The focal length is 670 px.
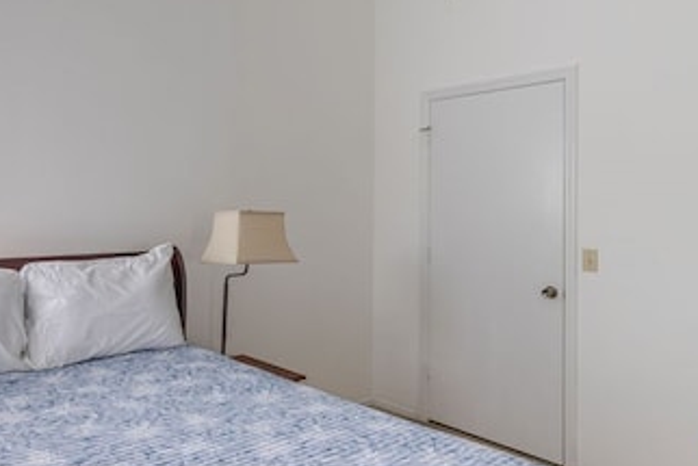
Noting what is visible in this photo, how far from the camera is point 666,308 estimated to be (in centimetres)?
327

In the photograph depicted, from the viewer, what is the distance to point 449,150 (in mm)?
3966

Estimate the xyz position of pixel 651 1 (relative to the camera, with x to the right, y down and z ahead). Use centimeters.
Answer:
(133, -105, 324)

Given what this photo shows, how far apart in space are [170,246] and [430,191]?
1.71 metres

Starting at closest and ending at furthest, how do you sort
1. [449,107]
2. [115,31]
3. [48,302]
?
[48,302] → [115,31] → [449,107]

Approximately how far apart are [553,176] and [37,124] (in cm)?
253

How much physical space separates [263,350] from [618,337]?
1786 mm

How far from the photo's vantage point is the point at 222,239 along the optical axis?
10.1 ft

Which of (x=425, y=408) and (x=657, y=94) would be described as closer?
(x=657, y=94)

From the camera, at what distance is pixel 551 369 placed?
11.9 ft

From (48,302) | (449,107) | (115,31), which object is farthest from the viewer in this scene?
(449,107)

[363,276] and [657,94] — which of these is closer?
[657,94]

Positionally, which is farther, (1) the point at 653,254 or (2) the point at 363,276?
(2) the point at 363,276

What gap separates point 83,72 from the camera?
2935 mm

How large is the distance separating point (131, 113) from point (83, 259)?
2.54 feet

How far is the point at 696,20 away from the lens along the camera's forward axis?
3.13 metres

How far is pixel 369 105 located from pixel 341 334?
1464mm

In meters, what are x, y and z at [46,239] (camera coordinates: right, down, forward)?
(-1.36, 0.03, 2.82)

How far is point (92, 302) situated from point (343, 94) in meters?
2.19

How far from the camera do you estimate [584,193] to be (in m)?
3.48

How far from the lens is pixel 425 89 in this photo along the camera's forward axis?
4.06m

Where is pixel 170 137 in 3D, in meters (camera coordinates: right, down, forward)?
(-0.92, -0.49, 3.30)

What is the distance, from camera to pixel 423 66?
407 centimetres
